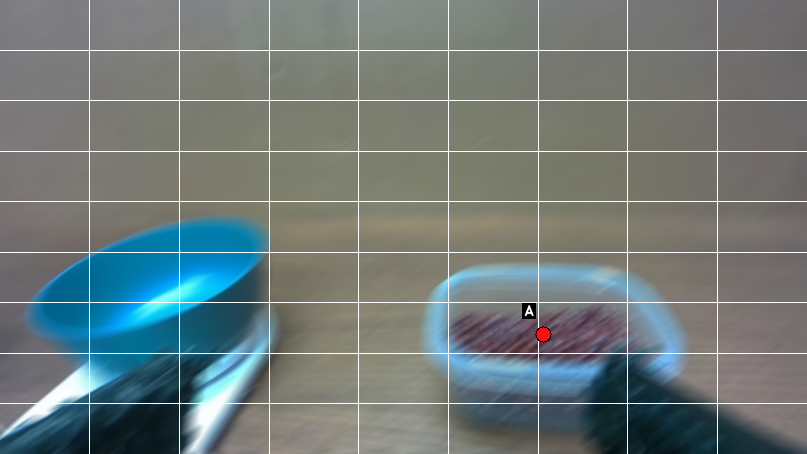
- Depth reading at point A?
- 30.9 centimetres
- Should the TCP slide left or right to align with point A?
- right
